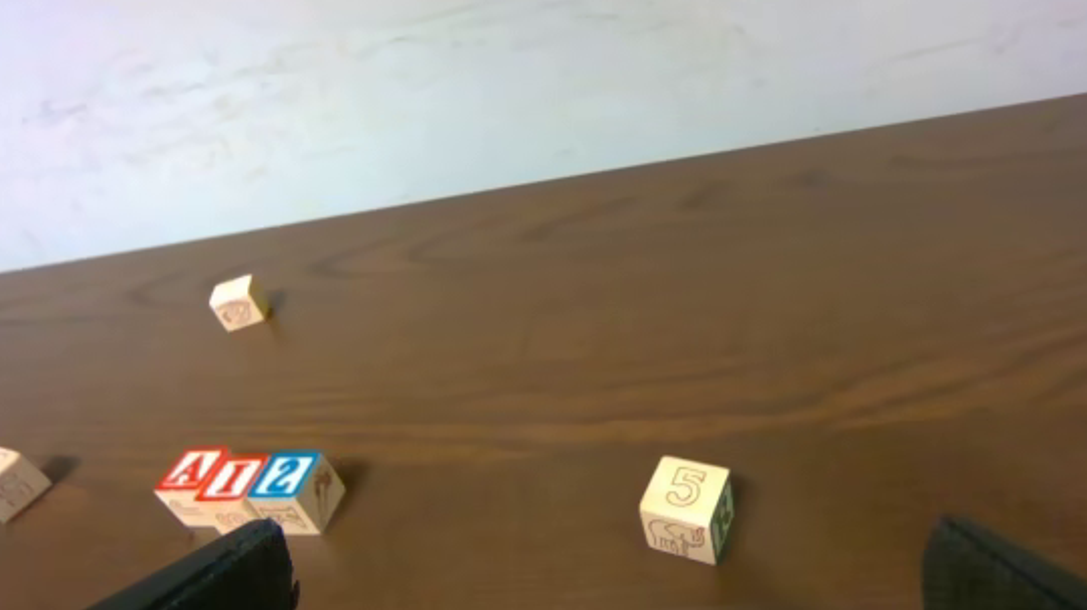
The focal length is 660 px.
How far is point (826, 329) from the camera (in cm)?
37.6
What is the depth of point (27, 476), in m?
0.39
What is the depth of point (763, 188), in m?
0.53
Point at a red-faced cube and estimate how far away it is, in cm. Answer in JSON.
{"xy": [202, 462], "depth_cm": 34.7}
